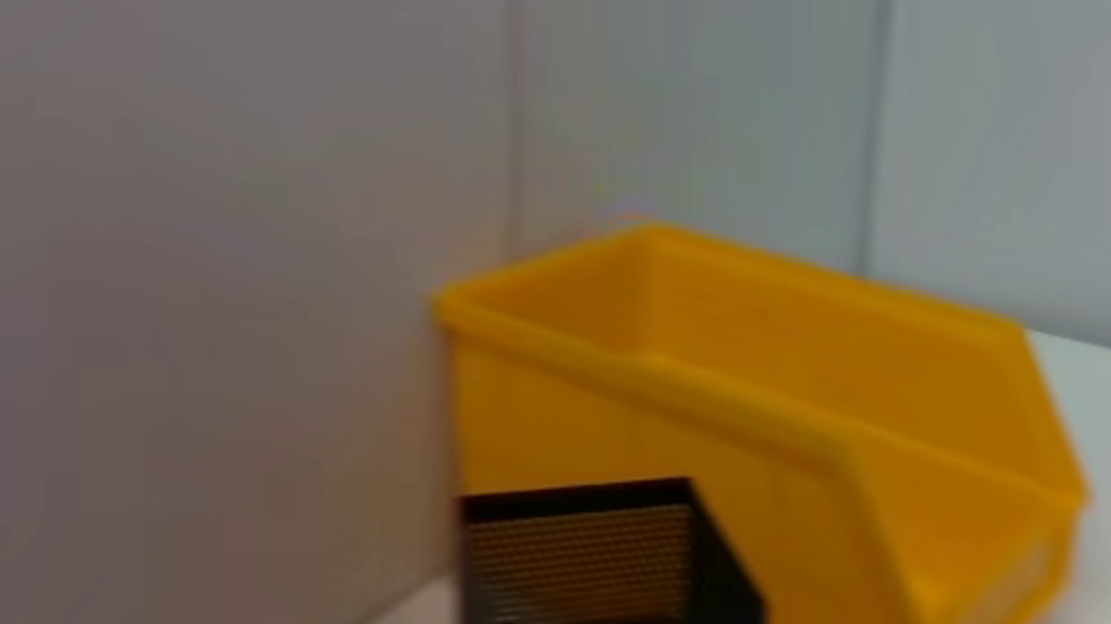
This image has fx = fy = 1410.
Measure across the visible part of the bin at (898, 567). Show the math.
Physical size ≈ 24.4 cm
Edges: (455, 398), (1067, 567)
Apparent size = √((1067 − 455)² + (567 − 398)²) = 635 px
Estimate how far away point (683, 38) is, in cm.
68.2
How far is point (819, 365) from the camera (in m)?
0.60
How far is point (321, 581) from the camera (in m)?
0.52
